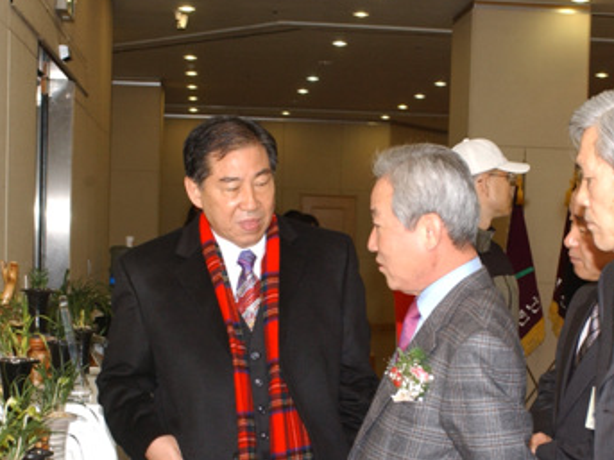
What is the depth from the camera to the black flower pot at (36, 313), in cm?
482.8
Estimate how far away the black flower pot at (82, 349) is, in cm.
479.5
